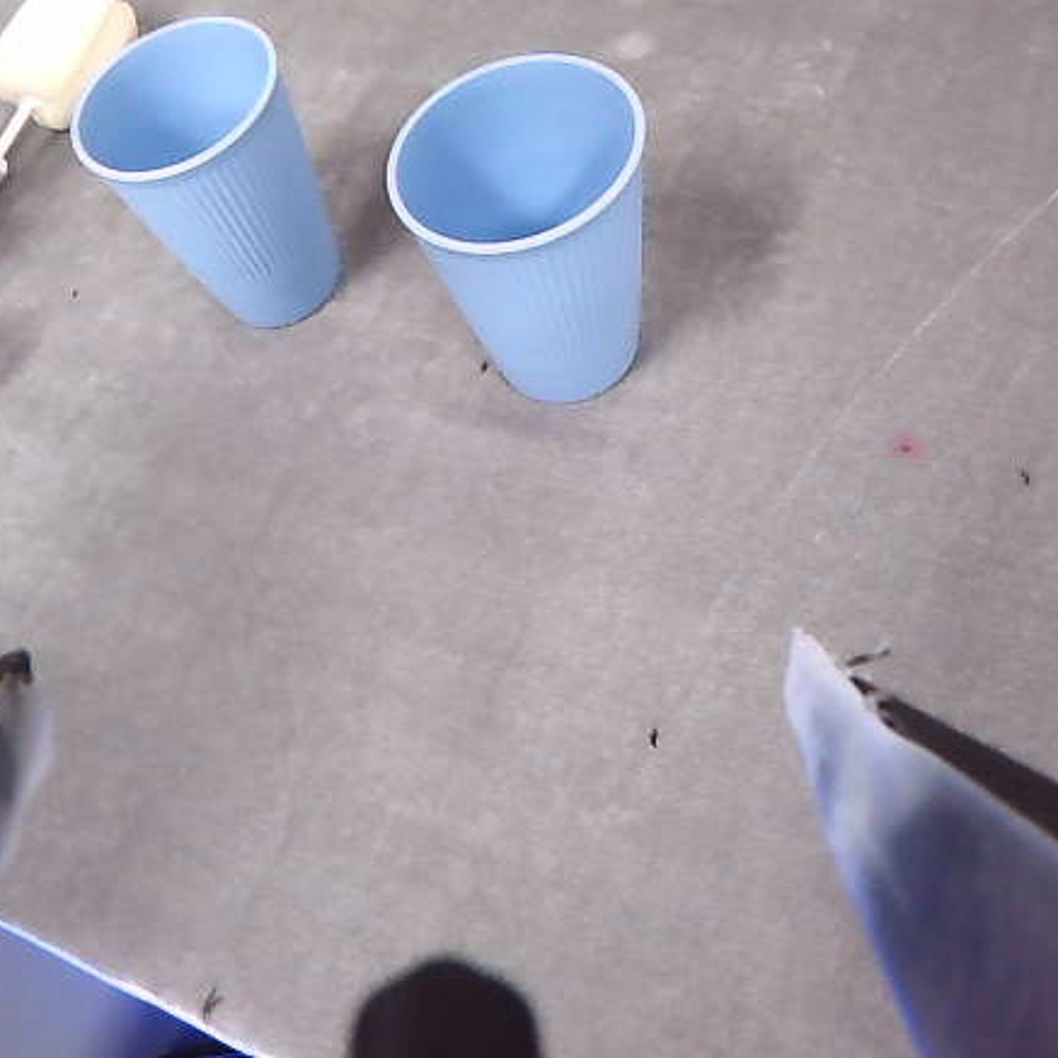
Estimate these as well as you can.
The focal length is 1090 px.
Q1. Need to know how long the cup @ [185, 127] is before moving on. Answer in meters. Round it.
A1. Best guess, 0.12 meters.

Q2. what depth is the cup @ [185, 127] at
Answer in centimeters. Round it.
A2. Close to 45 centimeters.

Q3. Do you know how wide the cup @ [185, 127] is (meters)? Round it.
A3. 0.07 meters

